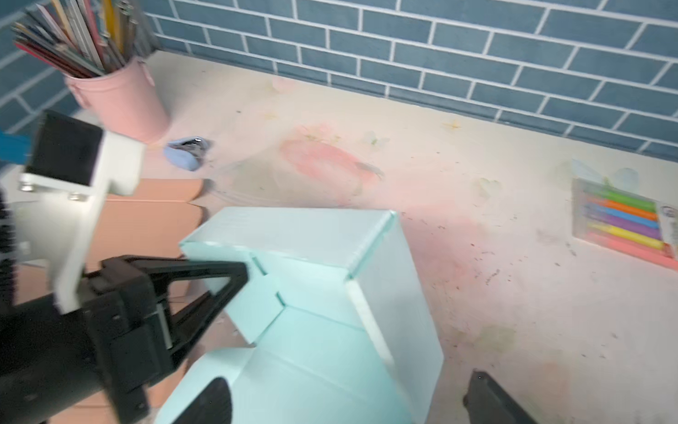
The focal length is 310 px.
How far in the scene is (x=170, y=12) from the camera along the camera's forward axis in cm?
66.5

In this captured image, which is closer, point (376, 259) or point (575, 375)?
point (376, 259)

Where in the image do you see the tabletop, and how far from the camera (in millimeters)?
(516,306), 369 millimeters

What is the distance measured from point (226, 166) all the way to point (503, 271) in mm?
427

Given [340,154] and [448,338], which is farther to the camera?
[340,154]

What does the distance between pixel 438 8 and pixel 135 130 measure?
0.52m

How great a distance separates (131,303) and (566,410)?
39.4cm

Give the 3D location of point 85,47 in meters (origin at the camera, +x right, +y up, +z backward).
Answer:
(-0.350, 0.212, -0.437)

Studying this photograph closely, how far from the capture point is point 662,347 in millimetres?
341

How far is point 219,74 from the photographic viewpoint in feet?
2.12

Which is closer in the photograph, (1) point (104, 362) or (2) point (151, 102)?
(1) point (104, 362)

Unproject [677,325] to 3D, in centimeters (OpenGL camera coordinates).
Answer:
(40.0, -12.4, -35.5)

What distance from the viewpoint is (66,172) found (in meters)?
0.16

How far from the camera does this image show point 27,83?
544mm

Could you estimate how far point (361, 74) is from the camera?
2.040 ft

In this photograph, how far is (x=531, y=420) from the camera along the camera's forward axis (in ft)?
0.23

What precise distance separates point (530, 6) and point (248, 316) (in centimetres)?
54.6

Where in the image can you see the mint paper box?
(307, 382)

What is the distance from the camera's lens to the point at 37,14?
53.2cm
